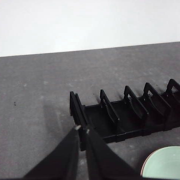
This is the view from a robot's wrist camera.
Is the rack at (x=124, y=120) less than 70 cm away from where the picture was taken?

yep

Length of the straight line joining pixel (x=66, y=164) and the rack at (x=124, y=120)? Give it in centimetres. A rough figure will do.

39 cm

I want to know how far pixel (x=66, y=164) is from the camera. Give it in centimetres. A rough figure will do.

8 cm

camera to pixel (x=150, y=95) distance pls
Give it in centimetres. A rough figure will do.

51 cm

